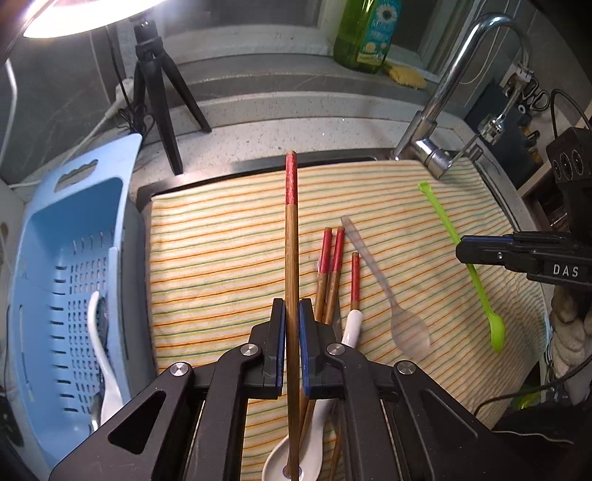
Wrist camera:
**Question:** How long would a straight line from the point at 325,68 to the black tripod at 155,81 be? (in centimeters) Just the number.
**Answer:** 28.1

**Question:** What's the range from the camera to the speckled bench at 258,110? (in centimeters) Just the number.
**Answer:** 31.4

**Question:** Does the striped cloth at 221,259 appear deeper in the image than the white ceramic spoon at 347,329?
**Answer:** Yep.

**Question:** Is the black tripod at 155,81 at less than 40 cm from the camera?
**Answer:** Yep.

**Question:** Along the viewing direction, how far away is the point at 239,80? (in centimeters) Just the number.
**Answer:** 26.3

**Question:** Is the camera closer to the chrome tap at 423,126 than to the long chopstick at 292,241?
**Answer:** Nope.

